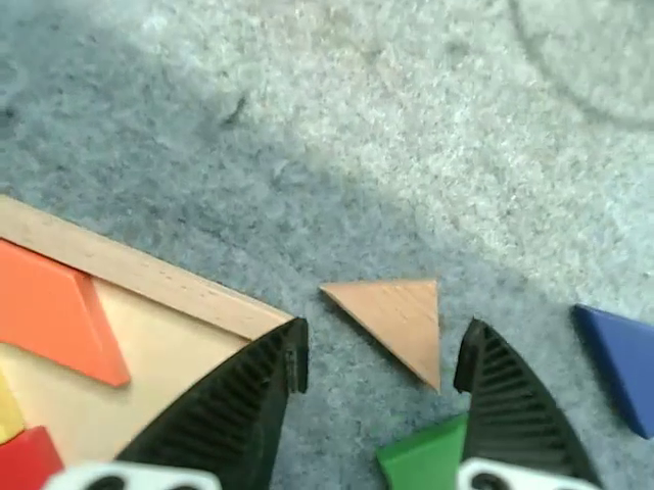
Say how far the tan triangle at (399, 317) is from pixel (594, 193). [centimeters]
approximately 7.5 centimeters
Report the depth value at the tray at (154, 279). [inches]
approximately 5.2 inches
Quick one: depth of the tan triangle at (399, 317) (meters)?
approximately 0.136 meters
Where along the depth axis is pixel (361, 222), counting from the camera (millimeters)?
approximately 143 millimeters
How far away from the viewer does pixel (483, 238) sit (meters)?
approximately 0.146 meters
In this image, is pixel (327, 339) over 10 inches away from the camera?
no
